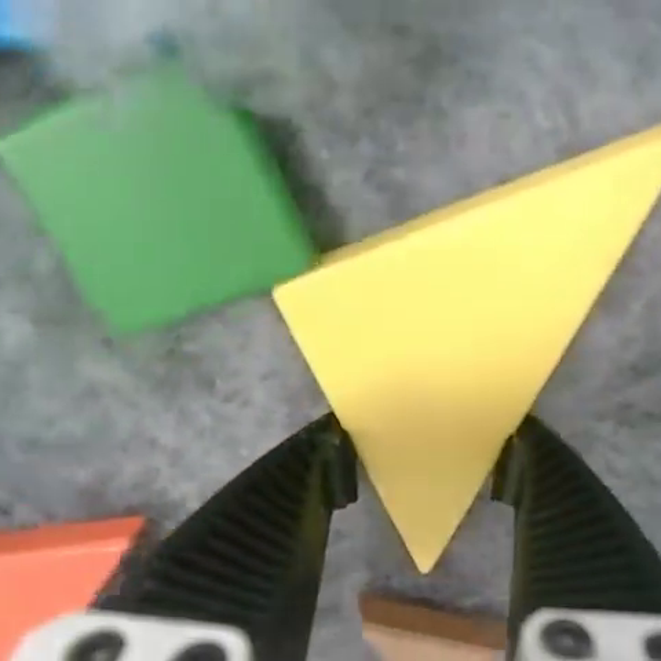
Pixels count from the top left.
<question>From the viewpoint of someone looking back toward the camera, is the green square on their left or right?</question>
<answer>Right</answer>
<question>Would a right-to-left scan of this photo reach the green square before the yellow triangle?</question>
<answer>No</answer>
